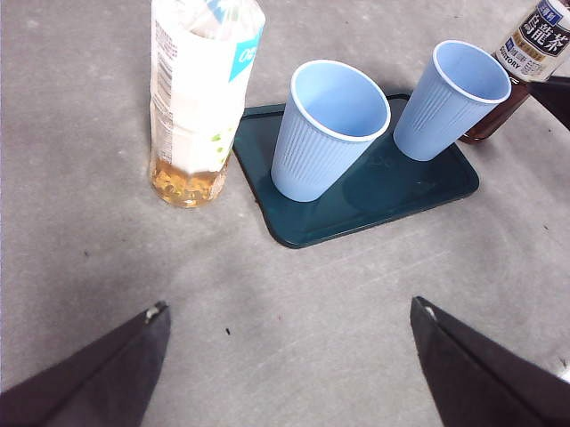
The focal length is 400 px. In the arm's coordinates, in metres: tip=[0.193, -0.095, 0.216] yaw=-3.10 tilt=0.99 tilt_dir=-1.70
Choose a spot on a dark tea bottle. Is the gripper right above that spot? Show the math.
Dark tea bottle: pixel (535, 48)
Where the gripper would land: (224, 418)
Error right in the image: about 0.260 m
Error up in the image: about 0.315 m
Image right, in the arm's axes = (cos(yaw), sin(yaw)) = (cos(-3.10), sin(-3.10)) = (-0.999, -0.042)
Image up, in the arm's axes = (-sin(yaw), cos(yaw)) = (0.042, -0.999)
Move = error right * image right + error up * image up = 0.260 * (-0.999, -0.042) + 0.315 * (0.042, -0.999) = (-0.247, -0.326) m
New position = tip + move = (0.193, -0.095) + (-0.247, -0.326) = (-0.054, -0.421) m
Length of the move = sqrt((-0.247)^2 + (-0.326)^2) = 0.409 m
Lined up (within 0.02 m)? 0.409 >= 0.02, so no
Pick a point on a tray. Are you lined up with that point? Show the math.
Tray: pixel (386, 186)
Where the gripper would land: (224, 418)
Error right in the image: about 0.151 m
Error up in the image: about 0.226 m
Image right, in the arm's axes = (cos(yaw), sin(yaw)) = (cos(-3.10), sin(-3.10)) = (-0.999, -0.042)
Image up, in the arm's axes = (-sin(yaw), cos(yaw)) = (0.042, -0.999)
Move = error right * image right + error up * image up = 0.151 * (-0.999, -0.042) + 0.226 * (0.042, -0.999) = (-0.141, -0.232) m
New position = tip + move = (0.193, -0.095) + (-0.141, -0.232) = (0.052, -0.327) m
Length of the move = sqrt((-0.141)^2 + (-0.232)^2) = 0.271 m
Lined up (within 0.02 m)? 0.271 >= 0.02, so no
